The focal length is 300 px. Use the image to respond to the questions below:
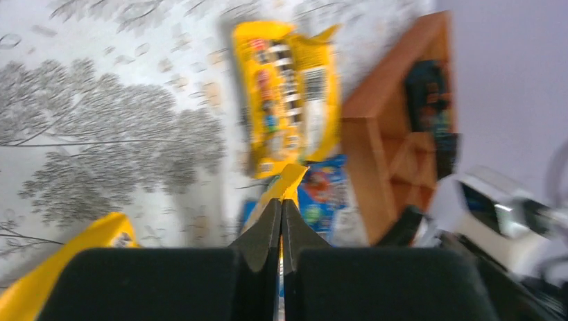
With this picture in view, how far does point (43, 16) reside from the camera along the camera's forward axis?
142mm

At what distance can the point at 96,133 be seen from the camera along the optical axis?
16.2 cm

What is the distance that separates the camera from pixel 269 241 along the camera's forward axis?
89 mm

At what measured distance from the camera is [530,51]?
55.7cm

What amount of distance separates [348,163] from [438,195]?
0.474m

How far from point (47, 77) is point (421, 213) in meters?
0.286

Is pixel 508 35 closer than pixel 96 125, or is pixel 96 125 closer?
pixel 96 125

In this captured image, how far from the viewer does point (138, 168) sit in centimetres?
18.1

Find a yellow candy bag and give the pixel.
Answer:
(288, 180)

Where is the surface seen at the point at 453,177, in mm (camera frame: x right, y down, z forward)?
(397, 39, 691)

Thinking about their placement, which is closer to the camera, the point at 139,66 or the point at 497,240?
the point at 139,66

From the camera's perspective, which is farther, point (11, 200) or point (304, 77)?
point (304, 77)

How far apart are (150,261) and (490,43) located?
74.8 centimetres

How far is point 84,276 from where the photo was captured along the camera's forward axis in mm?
32

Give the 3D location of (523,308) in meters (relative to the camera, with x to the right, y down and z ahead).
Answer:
(0.143, 0.088, 0.174)

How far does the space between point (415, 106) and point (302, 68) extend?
18.1 centimetres

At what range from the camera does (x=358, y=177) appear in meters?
0.368

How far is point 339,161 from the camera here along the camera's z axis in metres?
0.338
